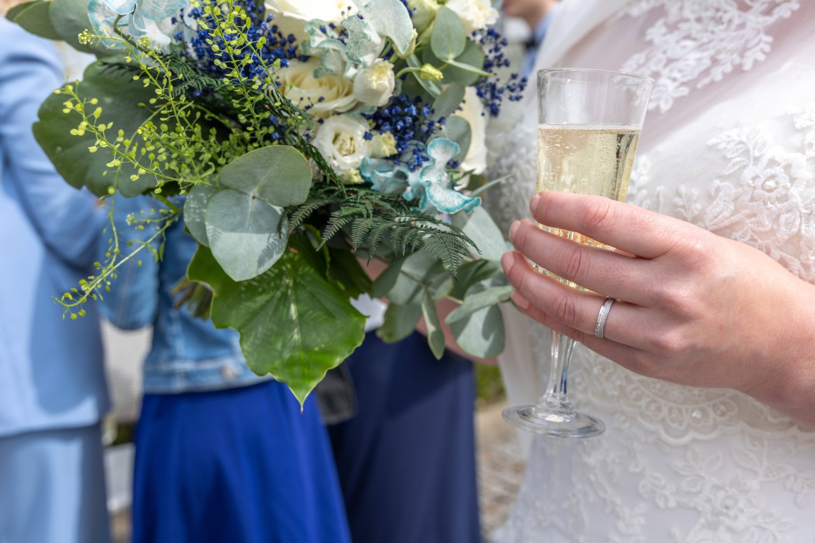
Q1. How long would a straight line from the glass foot base at pixel (553, 421) to the champagne flute at pixel (581, 166) be?
[A] 14cm [B] 3cm [C] 7cm
A1. [A] 14cm

Q2. Camera-to-glass foot base range?
[A] 100cm [B] 50cm
A2. [B] 50cm

Q3. i need the depth for the champagne flute
[A] 76cm [B] 46cm [C] 209cm [D] 126cm
A3. [B] 46cm

Q4. What's the z-distance of the spot at pixel (613, 224) from the camera?
[A] 24cm [B] 43cm
A4. [B] 43cm

Q5. How far off is the spot at pixel (777, 94) from whoever took this picture?
[A] 95cm [B] 49cm
A5. [B] 49cm

Q6. Let me know the depth of the spot at pixel (696, 352).
[A] 151cm [B] 82cm [C] 45cm [D] 277cm
A6. [C] 45cm

Q7. What's the depth of the spot at pixel (266, 334) in this frame?
[A] 166cm [B] 88cm [C] 46cm [D] 315cm
A7. [C] 46cm

